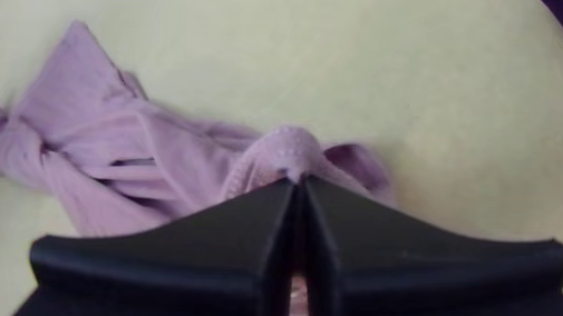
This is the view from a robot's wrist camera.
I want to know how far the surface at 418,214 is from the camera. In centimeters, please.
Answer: 23 centimetres.
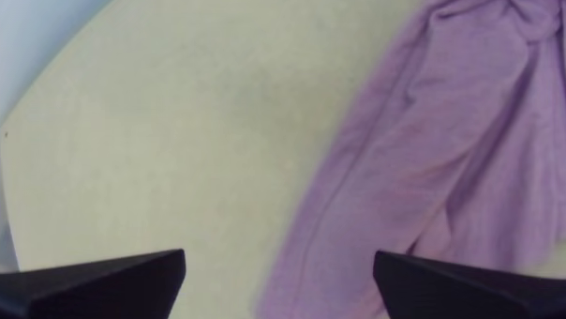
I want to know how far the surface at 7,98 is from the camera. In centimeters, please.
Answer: 33 centimetres.
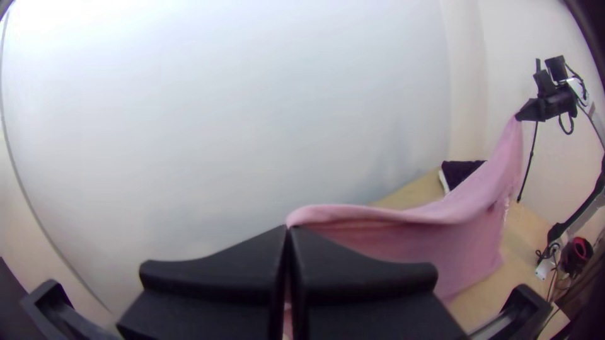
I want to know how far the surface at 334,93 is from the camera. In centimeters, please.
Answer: 61 centimetres.
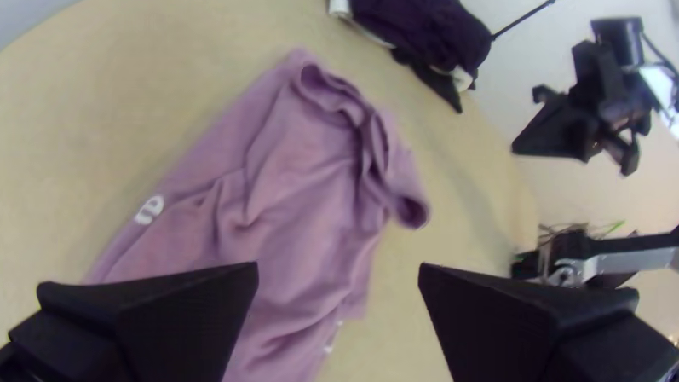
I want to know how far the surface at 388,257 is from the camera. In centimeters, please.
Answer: 27 centimetres.
